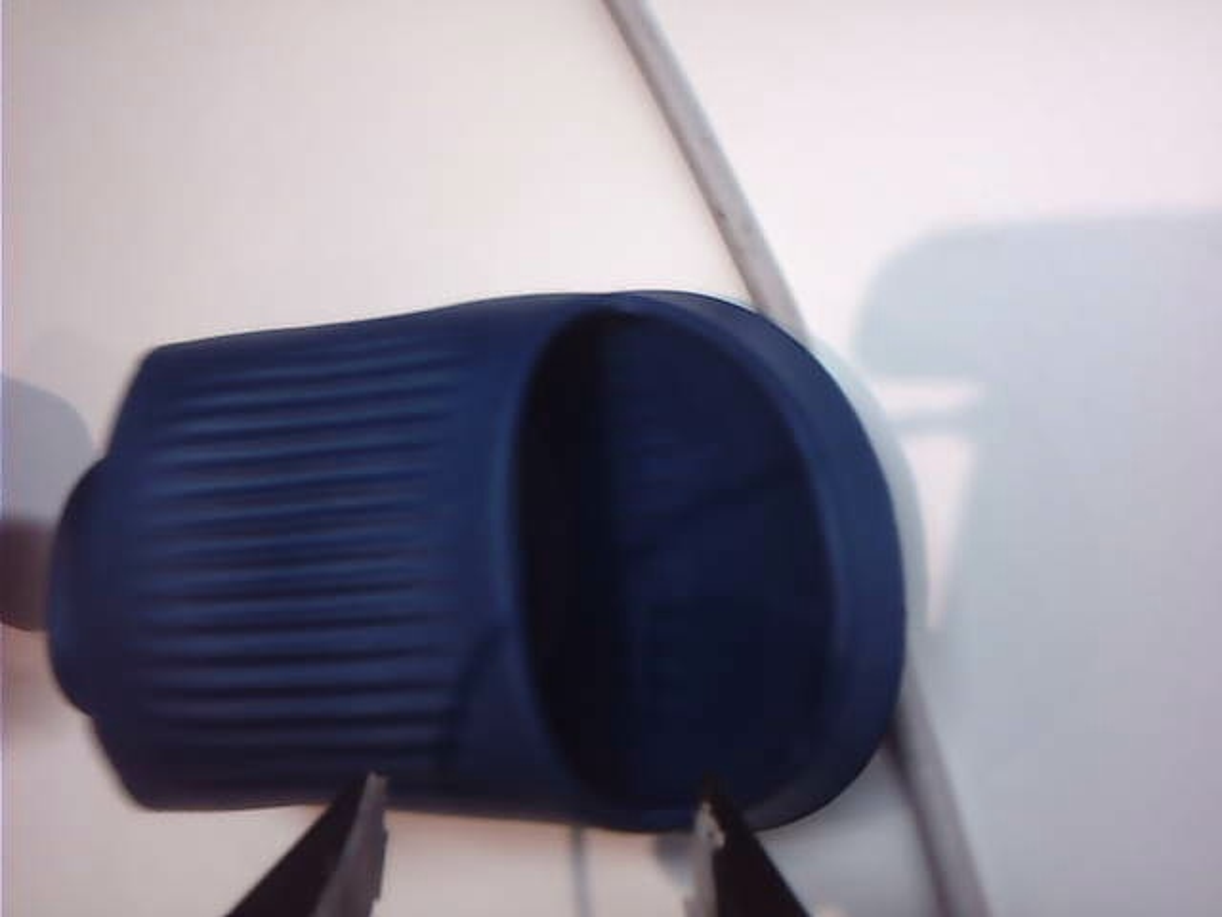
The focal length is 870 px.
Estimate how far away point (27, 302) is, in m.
0.389
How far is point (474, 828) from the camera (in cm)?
21.1
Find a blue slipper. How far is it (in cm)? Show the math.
Position in the image: (673, 520)
Edge pixels: (476, 304), (476, 810)
Size in pixels = 810 − 304 = 506 px
True size ≈ 9.5 cm
Depth = focal length × true size ÷ size in pixels = 870 × 9.5 ÷ 506 = 16.3 cm
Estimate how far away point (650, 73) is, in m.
0.204
